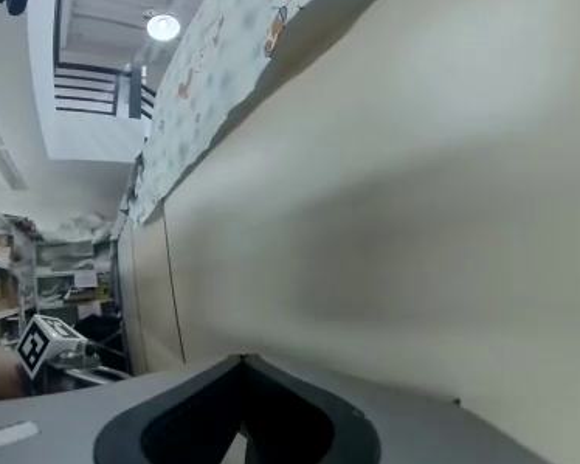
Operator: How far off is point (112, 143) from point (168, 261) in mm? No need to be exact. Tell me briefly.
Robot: Best guess: 2428 mm.
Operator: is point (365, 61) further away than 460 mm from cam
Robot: Nope
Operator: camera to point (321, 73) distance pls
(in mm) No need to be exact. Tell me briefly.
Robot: I'd say 224 mm.
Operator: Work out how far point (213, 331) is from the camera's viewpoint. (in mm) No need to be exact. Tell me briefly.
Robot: I'd estimate 418 mm.
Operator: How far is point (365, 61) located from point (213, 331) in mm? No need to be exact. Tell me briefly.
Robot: Close to 472 mm.
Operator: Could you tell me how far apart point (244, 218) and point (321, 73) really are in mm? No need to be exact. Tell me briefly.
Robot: Straight line: 207 mm.
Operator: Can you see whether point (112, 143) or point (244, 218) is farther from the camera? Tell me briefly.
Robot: It's point (112, 143).
